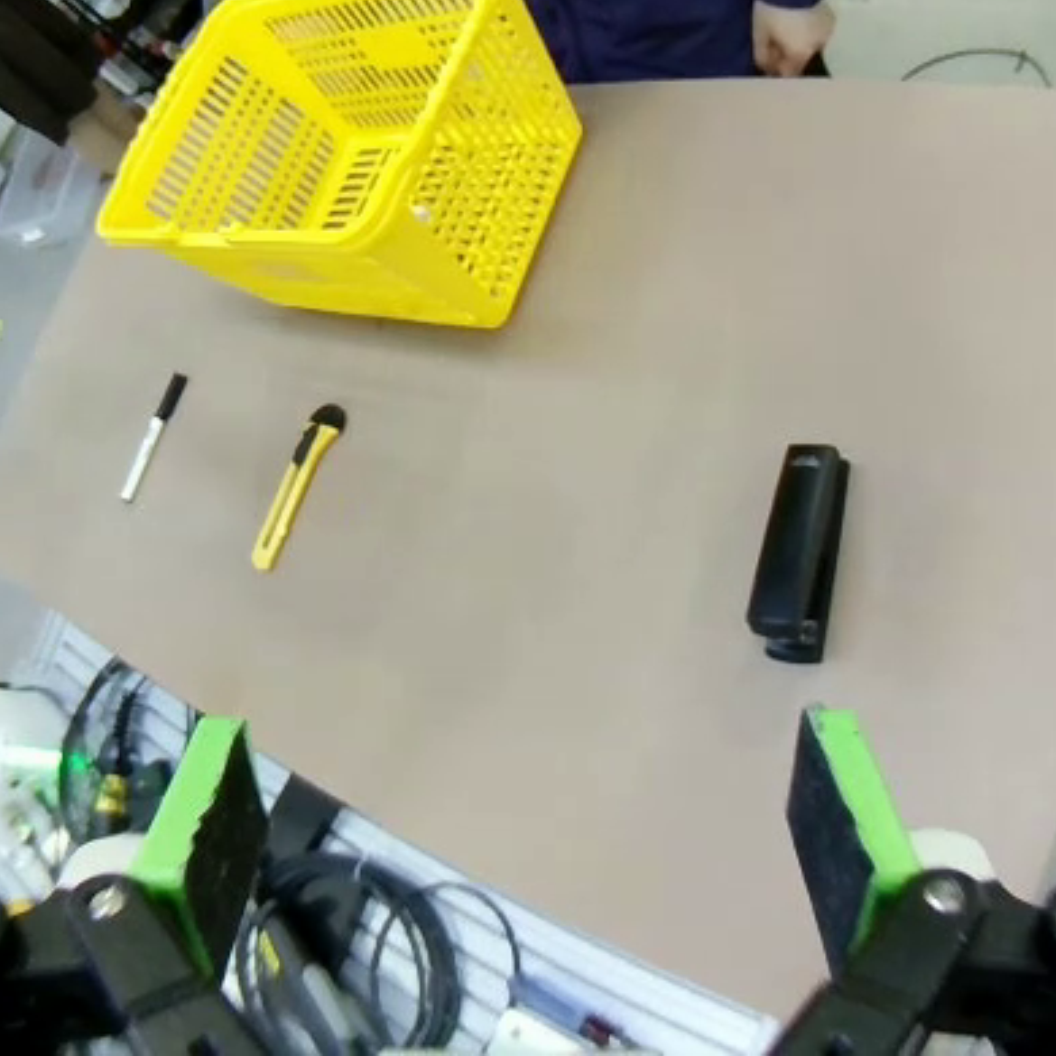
* **distance camera to the basket at (353,139):** 91.0cm
* **camera range to the stapler at (802,548):** 50.0cm
* **real length of the stapler at (802,548):** 12.2cm
